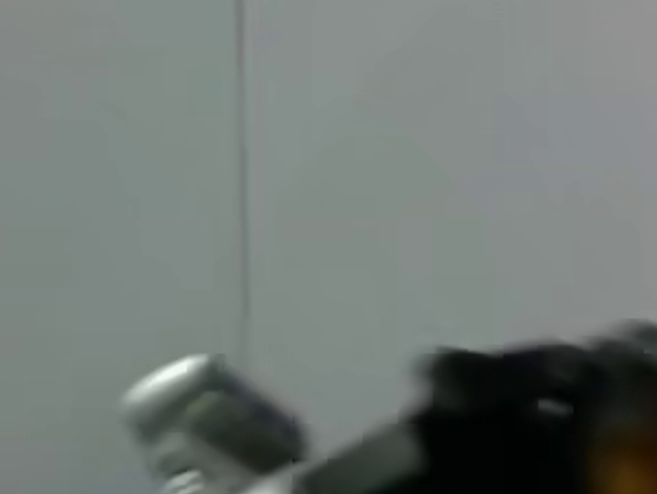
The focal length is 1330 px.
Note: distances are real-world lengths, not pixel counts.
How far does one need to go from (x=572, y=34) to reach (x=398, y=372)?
0.946ft

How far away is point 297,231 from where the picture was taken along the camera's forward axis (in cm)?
84.9

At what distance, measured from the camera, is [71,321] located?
78.8cm

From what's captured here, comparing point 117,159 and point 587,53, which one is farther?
point 587,53

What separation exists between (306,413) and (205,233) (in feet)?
0.425

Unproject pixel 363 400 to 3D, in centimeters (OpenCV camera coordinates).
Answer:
(2.2, 9.5, 82.3)

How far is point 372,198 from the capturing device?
87.1cm

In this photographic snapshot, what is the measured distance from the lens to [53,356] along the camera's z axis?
779mm

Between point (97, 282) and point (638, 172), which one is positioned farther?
point (638, 172)

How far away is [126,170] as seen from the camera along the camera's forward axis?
830 millimetres

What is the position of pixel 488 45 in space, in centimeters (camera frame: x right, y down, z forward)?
(11.0, -13.9, 93.7)

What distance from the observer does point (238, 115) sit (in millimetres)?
865

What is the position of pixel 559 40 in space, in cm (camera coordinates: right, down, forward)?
(16.0, -14.3, 95.6)

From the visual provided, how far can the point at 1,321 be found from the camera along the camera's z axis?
776 mm

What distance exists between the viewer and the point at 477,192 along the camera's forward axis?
0.895m

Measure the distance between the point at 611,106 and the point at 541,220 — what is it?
10.8cm

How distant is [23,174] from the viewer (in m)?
0.810

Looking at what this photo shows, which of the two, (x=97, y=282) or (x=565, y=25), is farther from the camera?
(x=565, y=25)

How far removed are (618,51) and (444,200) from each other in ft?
0.605

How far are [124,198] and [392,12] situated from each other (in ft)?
0.774

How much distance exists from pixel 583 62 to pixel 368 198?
0.652 feet
